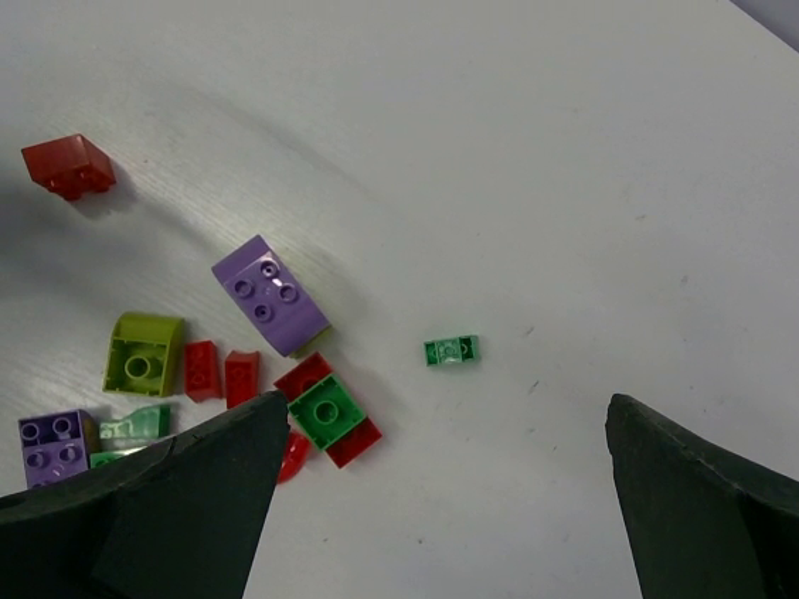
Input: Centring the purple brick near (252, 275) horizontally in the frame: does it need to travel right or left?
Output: right
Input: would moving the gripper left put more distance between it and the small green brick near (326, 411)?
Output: no
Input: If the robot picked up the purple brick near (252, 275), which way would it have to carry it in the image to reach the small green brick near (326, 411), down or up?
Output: down
